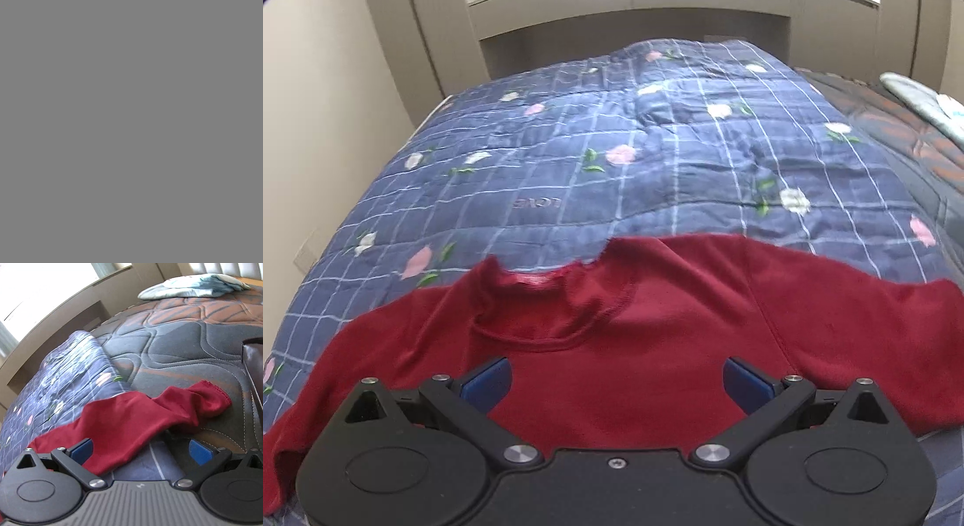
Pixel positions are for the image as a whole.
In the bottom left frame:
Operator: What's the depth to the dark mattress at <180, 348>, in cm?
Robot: About 37.1 cm.
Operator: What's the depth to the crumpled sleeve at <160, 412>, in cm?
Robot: About 19.8 cm.
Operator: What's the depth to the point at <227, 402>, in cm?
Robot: About 18.6 cm.
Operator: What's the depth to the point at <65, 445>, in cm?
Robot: About 27.4 cm.
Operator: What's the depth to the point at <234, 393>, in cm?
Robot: About 21.8 cm.
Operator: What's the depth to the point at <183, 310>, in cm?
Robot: About 53.7 cm.
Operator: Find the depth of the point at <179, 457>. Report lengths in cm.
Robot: About 19.4 cm.
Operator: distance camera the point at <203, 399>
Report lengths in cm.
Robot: About 20.8 cm.
